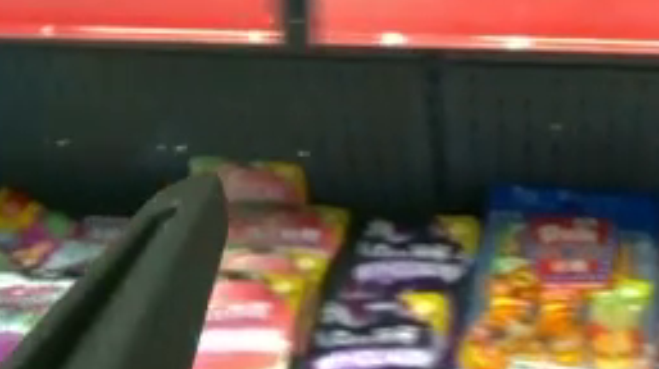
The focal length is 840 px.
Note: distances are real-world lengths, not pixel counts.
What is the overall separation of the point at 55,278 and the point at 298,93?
0.868ft

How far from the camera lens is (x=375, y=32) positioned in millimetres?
356

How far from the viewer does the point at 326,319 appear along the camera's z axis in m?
0.72

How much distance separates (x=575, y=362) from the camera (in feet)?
2.02

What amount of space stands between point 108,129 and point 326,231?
0.23 meters

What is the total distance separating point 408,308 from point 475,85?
201mm

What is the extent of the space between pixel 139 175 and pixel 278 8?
538mm

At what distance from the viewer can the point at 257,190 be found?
0.84 metres

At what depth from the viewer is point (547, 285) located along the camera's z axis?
674 millimetres

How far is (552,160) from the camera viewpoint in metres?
0.75

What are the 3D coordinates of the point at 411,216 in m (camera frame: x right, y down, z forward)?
(0.079, 0.032, 0.793)

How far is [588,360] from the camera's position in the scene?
61.5 centimetres

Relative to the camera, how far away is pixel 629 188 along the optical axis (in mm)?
746

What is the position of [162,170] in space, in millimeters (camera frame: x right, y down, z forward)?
(-156, -11, 867)

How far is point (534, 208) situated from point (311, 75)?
9.06 inches

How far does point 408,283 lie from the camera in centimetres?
72.5

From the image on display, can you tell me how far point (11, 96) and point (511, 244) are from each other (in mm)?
486

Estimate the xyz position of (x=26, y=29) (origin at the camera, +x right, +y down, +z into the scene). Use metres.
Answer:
(-0.125, -0.065, 0.396)
